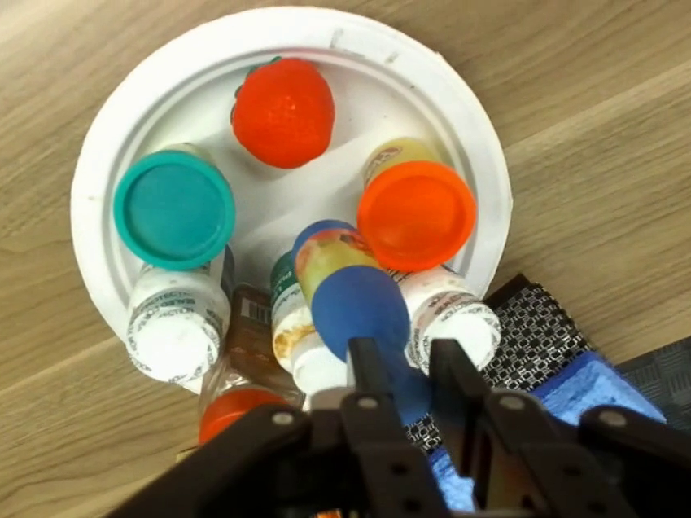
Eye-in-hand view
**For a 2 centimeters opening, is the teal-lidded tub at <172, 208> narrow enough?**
nope

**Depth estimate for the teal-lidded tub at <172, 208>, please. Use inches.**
~10.0 inches

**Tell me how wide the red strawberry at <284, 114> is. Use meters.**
~0.045 meters

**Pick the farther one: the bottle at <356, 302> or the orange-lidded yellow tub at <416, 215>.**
the orange-lidded yellow tub

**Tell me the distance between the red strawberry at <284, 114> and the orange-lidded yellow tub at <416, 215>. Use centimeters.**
~7.1 centimeters

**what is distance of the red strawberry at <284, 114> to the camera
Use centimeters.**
~24.7 centimeters

